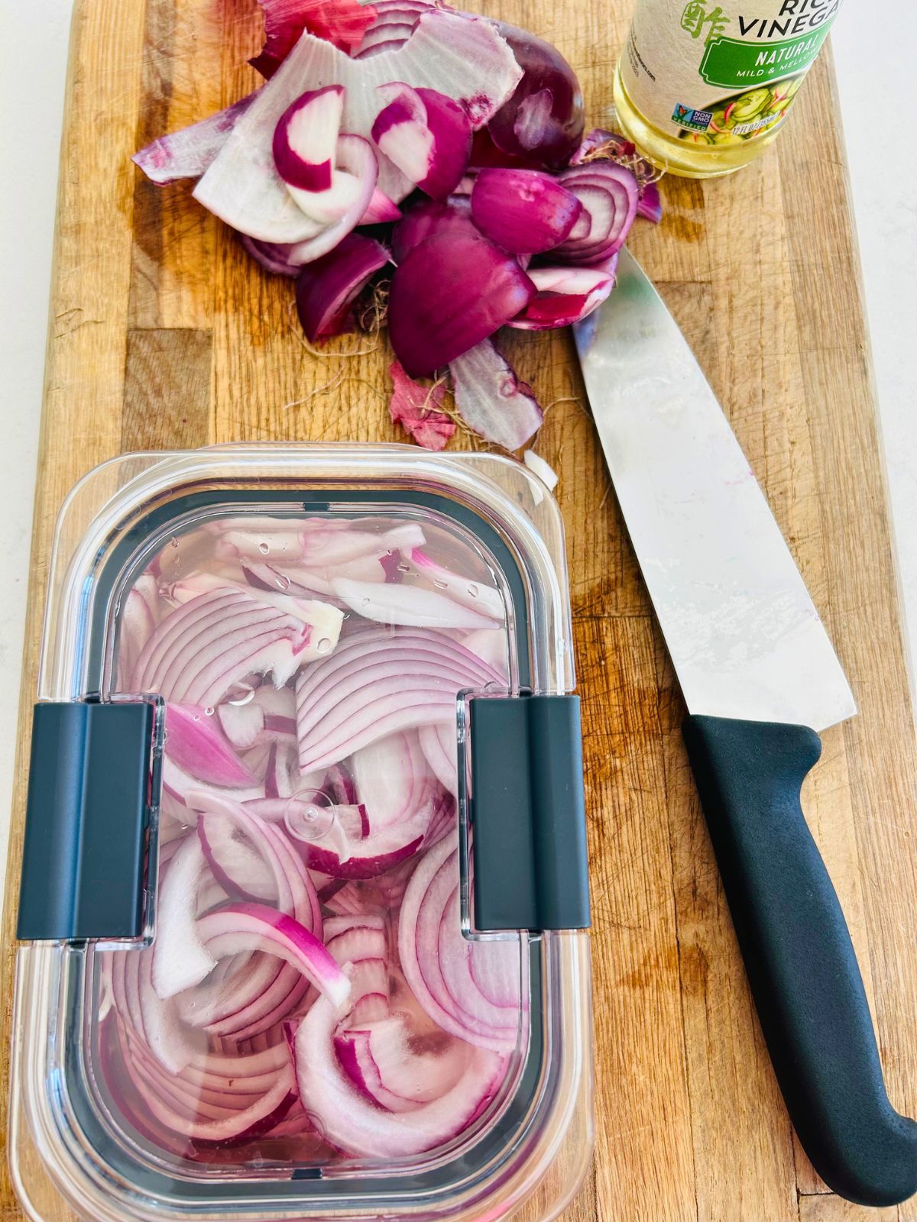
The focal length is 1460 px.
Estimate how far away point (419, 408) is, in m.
0.474
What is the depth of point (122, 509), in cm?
41.7
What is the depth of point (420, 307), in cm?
45.7
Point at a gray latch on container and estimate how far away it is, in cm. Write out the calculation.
Location: (89, 822)
Opposite edges: (73, 940), (101, 706)
Size in the image = sqrt((101 - 73)^2 + (940 - 706)^2) = 236 px
True size: about 6.2 cm
Depth = focal length * true size / size in the image = 1460 * 6.2 / 236 = 38.4 cm
